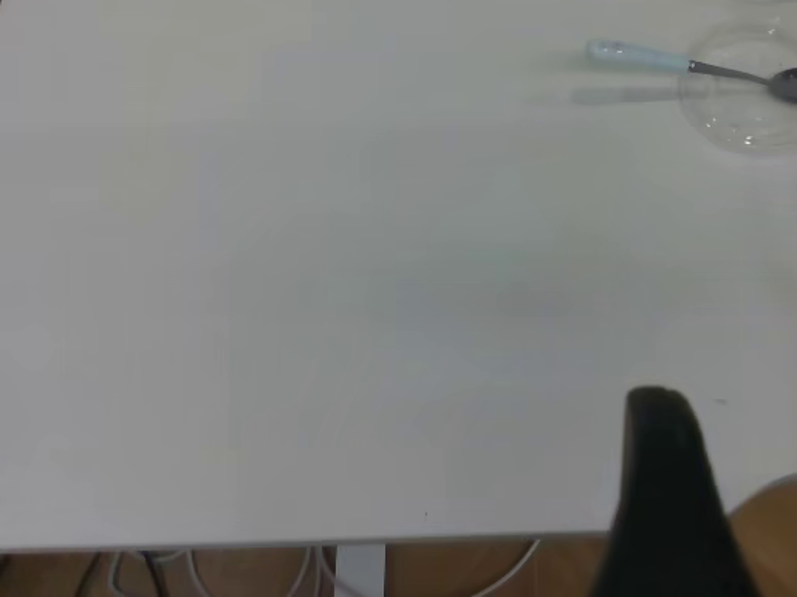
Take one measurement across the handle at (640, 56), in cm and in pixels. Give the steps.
Physical size ≈ 6.1 cm
Endpoints: (586, 49), (689, 63)
Size in the image = √((689 − 586)² + (63 − 49)²) = 104 px
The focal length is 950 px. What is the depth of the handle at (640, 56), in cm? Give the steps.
Depth = focal length × physical size / size in the image = 950 × 6.1 / 104 = 55.7 cm
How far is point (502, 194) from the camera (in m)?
0.525
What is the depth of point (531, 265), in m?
0.506
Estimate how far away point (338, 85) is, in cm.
55.7
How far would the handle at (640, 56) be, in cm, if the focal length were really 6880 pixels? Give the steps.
Depth = focal length × physical size / size in the image = 6880 × 6.1 / 104 = 403.5 cm
